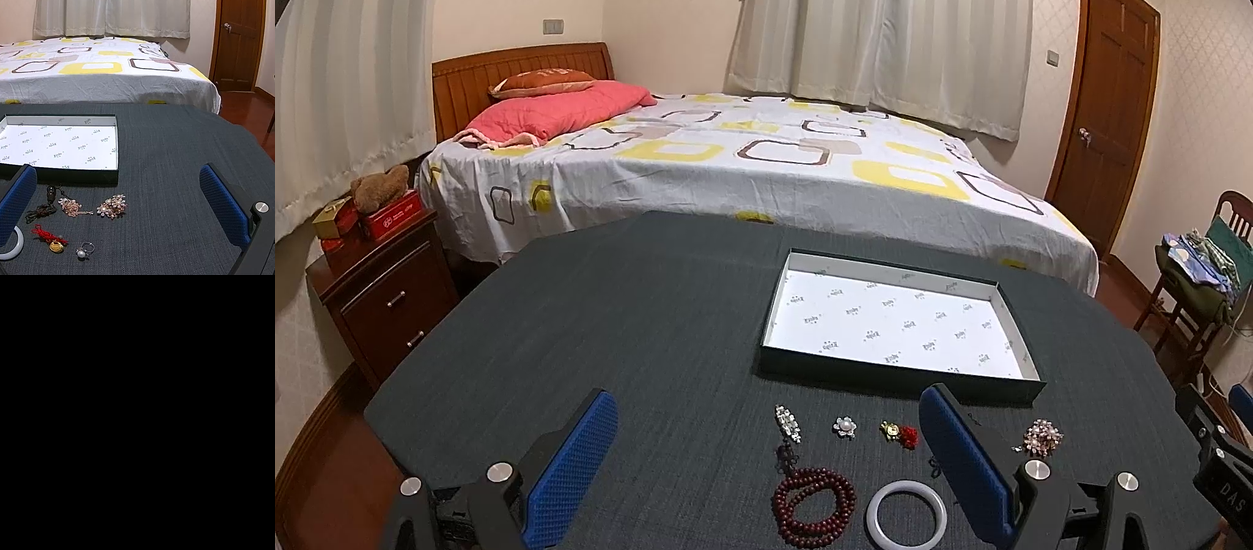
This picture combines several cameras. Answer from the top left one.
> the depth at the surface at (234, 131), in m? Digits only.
0.542
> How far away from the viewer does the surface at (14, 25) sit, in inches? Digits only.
63.8
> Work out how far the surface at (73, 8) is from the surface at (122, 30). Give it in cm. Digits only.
55.1
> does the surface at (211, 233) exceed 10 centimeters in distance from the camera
yes
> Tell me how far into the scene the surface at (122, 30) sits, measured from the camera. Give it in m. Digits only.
1.774
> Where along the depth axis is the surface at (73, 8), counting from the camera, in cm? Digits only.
156.7
